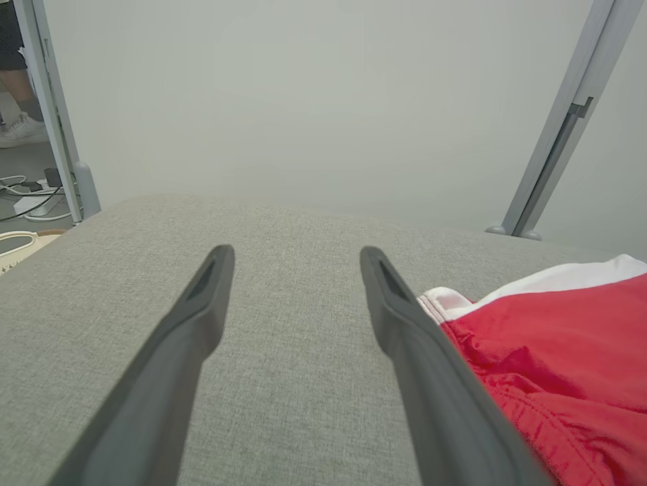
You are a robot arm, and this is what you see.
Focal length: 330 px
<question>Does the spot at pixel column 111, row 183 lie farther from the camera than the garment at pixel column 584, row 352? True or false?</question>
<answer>True</answer>
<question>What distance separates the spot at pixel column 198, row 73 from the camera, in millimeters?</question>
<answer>About 629 millimeters.</answer>
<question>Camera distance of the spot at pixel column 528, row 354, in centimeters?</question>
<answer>That's 19.4 centimeters.</answer>
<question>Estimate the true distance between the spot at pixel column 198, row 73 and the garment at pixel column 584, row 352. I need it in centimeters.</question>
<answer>71.2 centimeters</answer>
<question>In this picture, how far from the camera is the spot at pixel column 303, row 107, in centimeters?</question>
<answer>63.4 centimeters, roughly.</answer>
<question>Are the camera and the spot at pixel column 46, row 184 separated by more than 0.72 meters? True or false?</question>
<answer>True</answer>
